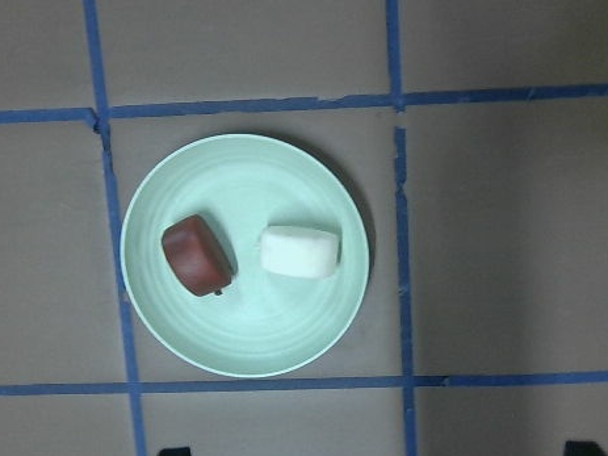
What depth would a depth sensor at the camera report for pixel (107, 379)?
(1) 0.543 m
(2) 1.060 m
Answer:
(1)
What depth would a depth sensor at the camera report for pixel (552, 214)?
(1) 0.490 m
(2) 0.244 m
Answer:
(1)
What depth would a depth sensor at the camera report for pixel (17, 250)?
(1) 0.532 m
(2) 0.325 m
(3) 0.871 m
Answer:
(1)
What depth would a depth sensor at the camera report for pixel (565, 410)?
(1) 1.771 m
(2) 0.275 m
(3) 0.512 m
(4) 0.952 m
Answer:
(3)
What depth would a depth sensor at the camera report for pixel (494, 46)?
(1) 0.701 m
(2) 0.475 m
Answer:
(2)
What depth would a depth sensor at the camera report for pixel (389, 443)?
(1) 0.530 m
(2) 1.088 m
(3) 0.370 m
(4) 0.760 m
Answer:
(1)
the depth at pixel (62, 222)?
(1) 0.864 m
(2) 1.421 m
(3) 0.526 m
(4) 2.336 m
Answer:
(3)
